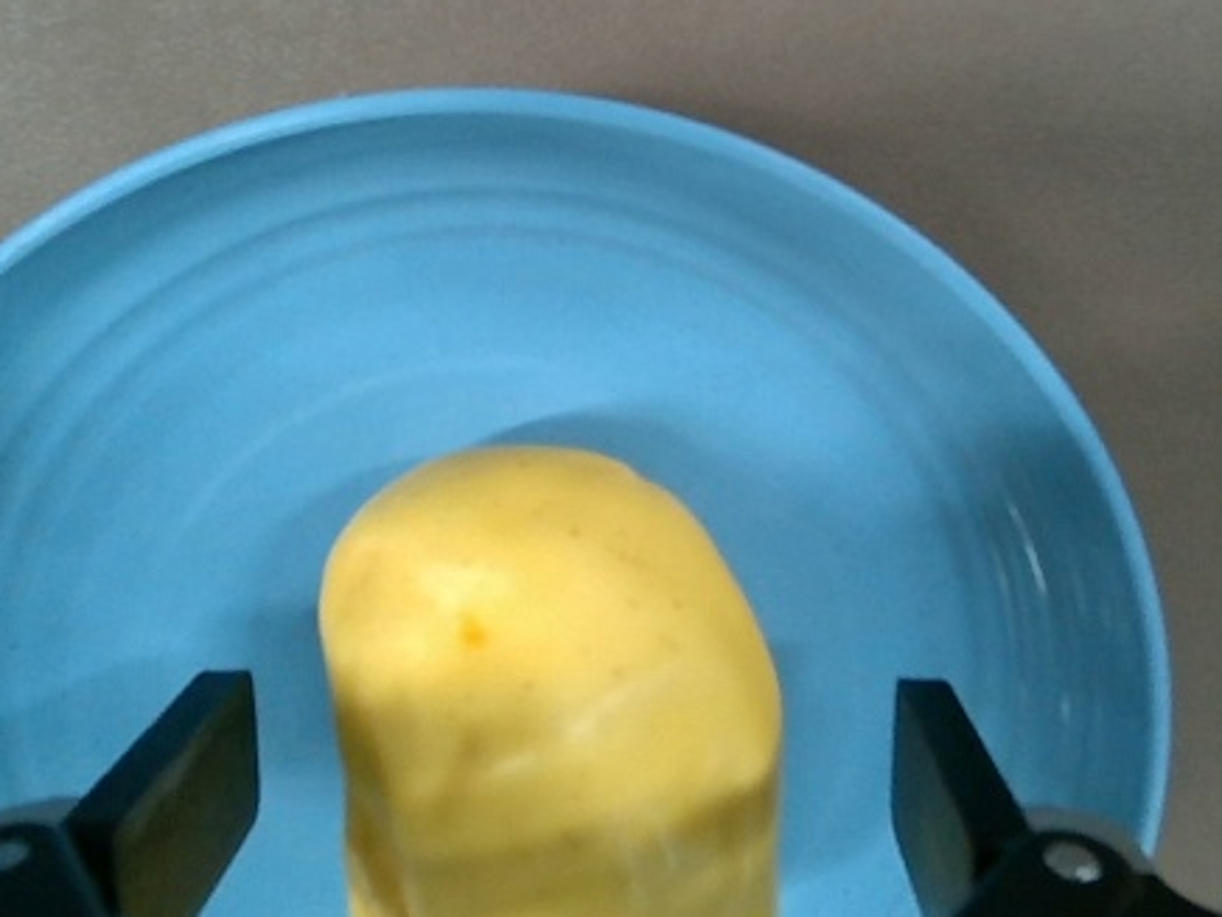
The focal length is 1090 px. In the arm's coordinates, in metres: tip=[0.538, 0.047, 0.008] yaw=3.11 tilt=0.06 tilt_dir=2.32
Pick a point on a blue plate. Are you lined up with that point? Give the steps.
Blue plate: pixel (85, 486)
Going straight down, the gripper lands at: (585, 702)
Offset right in the picture ≈ -0.073 m
Offset up in the picture ≈ 0.034 m
Picture right, in the arm's axes = (cos(yaw), sin(yaw)) = (cos(3.11), sin(3.11)) = (-1.000, 0.032)
Picture up, in the arm's axes = (-sin(yaw), cos(yaw)) = (-0.032, -1.000)
Move = offset right * picture right + offset up * picture up = -0.073 * (-1.000, 0.032) + 0.034 * (-0.032, -1.000) = (0.072, -0.036) m
New position = tip + move = (0.538, 0.047) + (0.072, -0.036) = (0.610, 0.011) m
Distance to move = sqrt(0.072^2 + (-0.036)^2) = 0.080 m
Lined up (within 0.02 m)? 0.080 >= 0.02, so no
